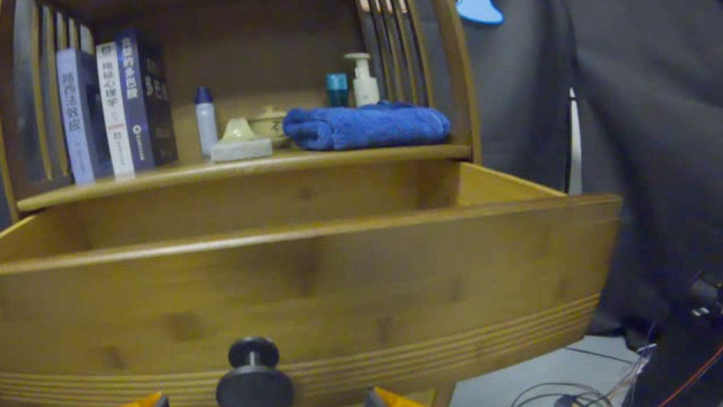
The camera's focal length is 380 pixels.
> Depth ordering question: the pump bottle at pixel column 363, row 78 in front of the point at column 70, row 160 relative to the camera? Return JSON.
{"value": false}
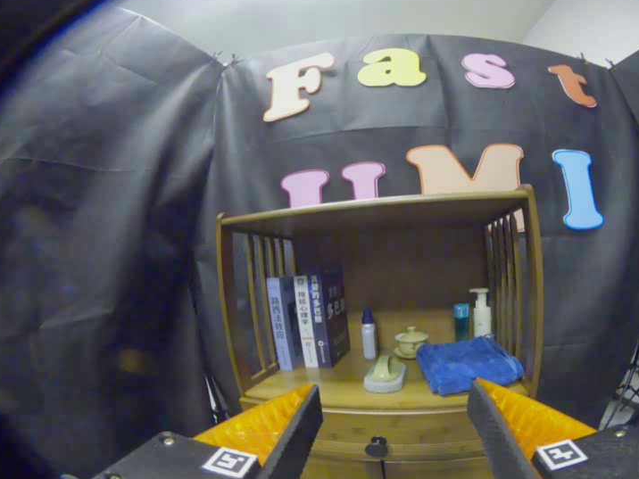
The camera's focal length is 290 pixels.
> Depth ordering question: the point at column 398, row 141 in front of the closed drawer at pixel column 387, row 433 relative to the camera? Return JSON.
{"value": false}
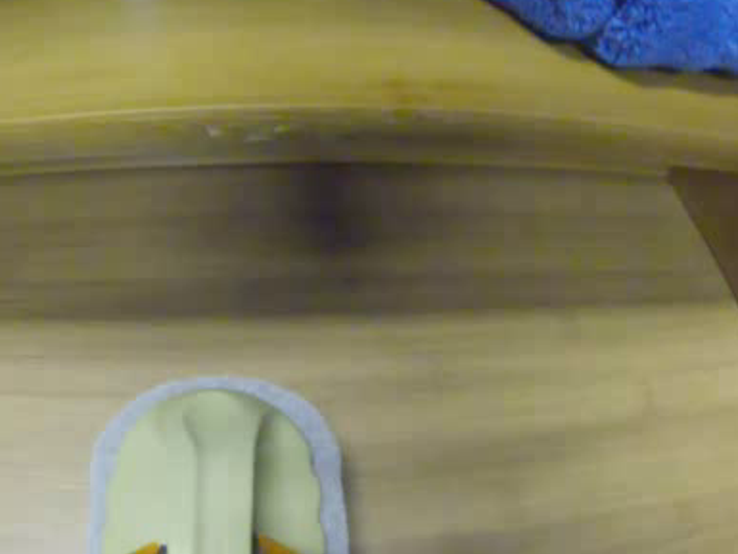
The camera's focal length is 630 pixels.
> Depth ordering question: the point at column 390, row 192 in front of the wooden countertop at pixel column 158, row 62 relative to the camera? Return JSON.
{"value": false}
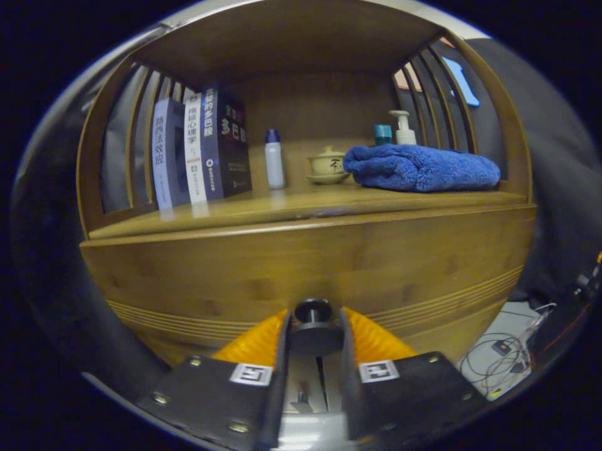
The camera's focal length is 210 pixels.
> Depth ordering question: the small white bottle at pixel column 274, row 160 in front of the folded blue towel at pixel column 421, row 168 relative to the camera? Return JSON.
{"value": false}
